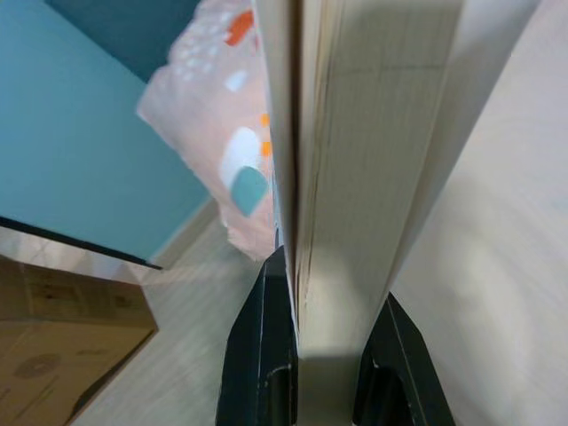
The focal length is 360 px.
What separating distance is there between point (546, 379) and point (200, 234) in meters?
0.941

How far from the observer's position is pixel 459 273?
0.290 m

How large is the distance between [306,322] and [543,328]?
0.260 metres

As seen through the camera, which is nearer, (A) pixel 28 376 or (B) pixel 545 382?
(B) pixel 545 382

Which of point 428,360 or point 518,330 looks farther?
point 518,330

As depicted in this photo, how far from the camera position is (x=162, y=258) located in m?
1.047

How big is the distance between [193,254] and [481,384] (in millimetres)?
901

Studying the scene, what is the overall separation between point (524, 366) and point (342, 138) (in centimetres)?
27.1

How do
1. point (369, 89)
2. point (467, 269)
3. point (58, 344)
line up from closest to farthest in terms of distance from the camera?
point (369, 89), point (467, 269), point (58, 344)

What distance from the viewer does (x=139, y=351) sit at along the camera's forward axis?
99.6 cm

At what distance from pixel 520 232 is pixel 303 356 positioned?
28.2cm

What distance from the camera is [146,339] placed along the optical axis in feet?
3.287

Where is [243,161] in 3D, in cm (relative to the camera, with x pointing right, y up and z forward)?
(-4.2, 4.8, 37.6)

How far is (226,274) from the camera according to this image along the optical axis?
0.971 meters

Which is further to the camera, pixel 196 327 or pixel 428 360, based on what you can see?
pixel 196 327

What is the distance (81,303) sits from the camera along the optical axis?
2.884 ft

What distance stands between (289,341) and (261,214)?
1.027ft

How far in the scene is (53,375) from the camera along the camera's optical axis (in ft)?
2.850

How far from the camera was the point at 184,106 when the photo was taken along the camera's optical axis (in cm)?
45.6

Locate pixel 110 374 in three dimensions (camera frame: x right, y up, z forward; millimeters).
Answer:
(-477, -454, 998)

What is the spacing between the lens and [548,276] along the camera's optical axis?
261mm

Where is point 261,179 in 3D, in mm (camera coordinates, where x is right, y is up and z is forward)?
(-23, 29, 370)

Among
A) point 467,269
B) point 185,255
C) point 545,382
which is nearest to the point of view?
point 545,382
